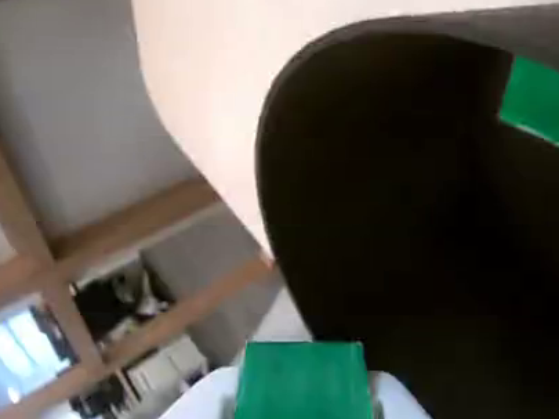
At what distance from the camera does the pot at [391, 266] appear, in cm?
about 17.2 centimeters
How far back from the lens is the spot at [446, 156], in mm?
about 174 millimeters
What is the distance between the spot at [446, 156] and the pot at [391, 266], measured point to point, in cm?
about 4.3 centimeters
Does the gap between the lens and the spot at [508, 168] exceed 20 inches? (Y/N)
N
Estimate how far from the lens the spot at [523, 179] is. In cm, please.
about 17.3 centimeters
